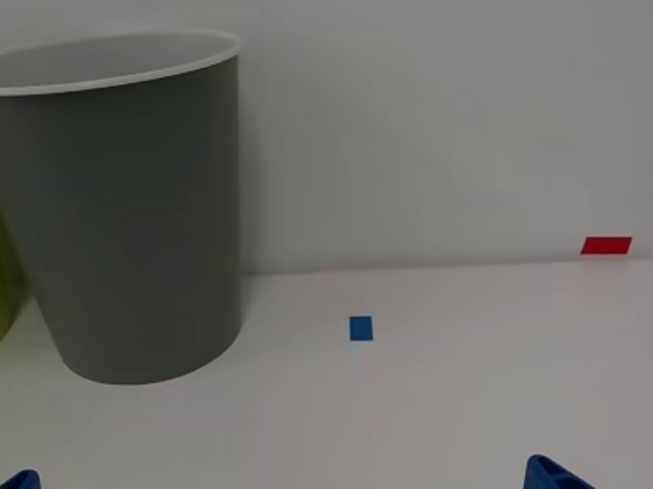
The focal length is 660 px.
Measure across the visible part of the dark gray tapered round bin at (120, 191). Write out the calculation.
Real size ≈ 27.6 cm
Edge pixels: (87, 38), (97, 379)
Size in the image = √((97 - 87)² + (379 - 38)²) = 341 px
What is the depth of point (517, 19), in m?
0.519
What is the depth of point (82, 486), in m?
0.410
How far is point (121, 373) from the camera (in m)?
0.494
